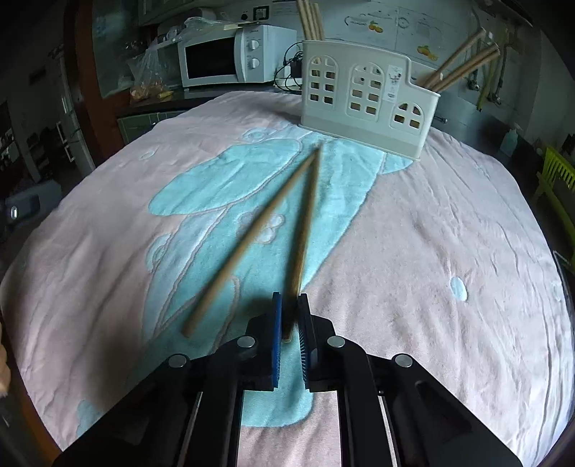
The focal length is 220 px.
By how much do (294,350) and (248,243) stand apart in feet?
0.27

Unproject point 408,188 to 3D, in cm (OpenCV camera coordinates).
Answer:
(13.3, -6.1, 21.0)

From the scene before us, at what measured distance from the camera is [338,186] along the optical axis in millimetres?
205

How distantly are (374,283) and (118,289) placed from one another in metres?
0.19

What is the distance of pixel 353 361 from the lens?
0.07 meters

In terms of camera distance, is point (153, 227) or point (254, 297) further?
point (153, 227)

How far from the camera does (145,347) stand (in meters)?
0.11

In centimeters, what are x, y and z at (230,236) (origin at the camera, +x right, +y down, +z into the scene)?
(-4.3, -0.6, 16.5)

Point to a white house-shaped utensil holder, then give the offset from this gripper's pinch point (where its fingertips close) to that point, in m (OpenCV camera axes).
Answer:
[363, 97], offset (0.099, -0.229, 0.100)

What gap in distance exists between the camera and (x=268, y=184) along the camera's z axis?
205 millimetres

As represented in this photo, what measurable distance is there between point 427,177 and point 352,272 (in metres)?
0.19

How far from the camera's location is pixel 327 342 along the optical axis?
77mm

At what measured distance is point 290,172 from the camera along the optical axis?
0.22 m

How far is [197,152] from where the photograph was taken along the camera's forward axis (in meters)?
0.25

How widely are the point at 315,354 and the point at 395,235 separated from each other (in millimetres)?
130

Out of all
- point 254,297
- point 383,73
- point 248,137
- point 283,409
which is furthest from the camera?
point 248,137

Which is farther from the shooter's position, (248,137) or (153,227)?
(248,137)

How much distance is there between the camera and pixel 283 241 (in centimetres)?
16.1
